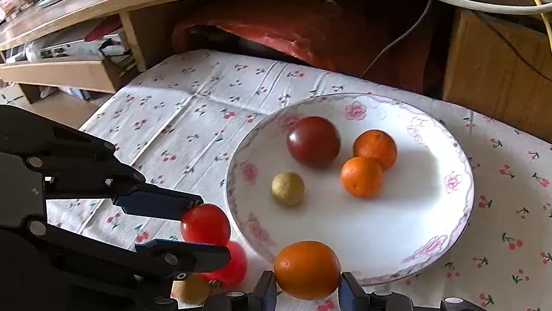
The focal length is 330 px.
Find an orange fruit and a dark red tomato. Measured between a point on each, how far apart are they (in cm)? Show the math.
Orange fruit: at (305, 268), depth ≈ 14.6 cm
Dark red tomato: at (203, 225), depth ≈ 17.2 cm
Offset in the image plane ≈ 5.9 cm
Depth offset = 17.2 - 14.6 = 2.6 cm
Straight-line distance = sqrt(offset in the image plane^2 + depth offset^2) = sqrt(5.9^2 + 2.6^2) = 6.4 cm
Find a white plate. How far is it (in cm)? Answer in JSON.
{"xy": [384, 239], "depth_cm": 22.3}
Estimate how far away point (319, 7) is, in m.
0.361
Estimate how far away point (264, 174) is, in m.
0.260
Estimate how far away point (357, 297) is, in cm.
11.2
